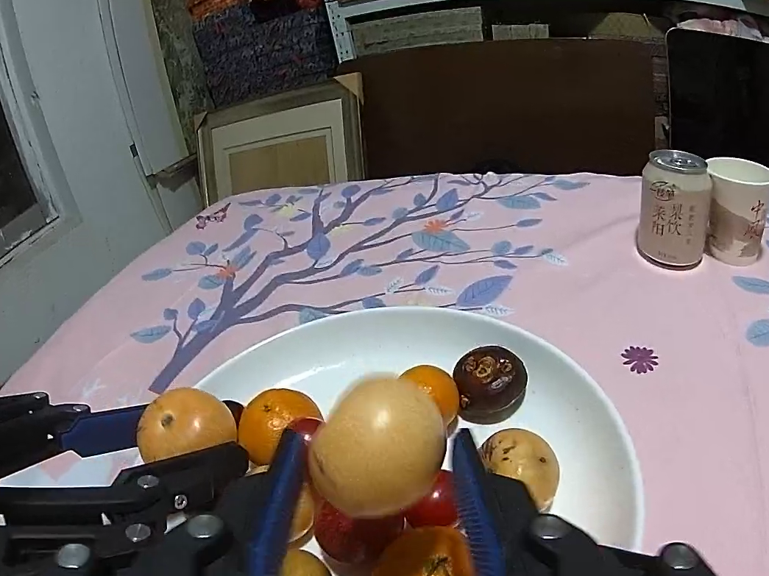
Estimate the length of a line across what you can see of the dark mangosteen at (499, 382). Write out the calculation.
Physical size ~ 3.8 cm
Opposite edges: (458, 390), (527, 378)
Size in the image = sqrt((527 - 458)**2 + (390 - 378)**2) = 70 px
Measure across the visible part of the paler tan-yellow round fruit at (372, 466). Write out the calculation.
Physical size ~ 4.1 cm
Opposite edges: (359, 520), (395, 373)
Size in the image = sqrt((395 - 359)**2 + (520 - 373)**2) = 151 px
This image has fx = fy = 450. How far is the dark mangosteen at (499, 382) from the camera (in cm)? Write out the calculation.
Distance from the camera = focal length * physical size / size in the image = 450 * 3.8 / 70 = 24.4 cm
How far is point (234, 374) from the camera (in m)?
0.28
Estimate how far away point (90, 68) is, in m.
1.05
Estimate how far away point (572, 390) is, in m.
0.22
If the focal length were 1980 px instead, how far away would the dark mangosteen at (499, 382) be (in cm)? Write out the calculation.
Distance from the camera = focal length * physical size / size in the image = 1980 * 3.8 / 70 = 107.5 cm
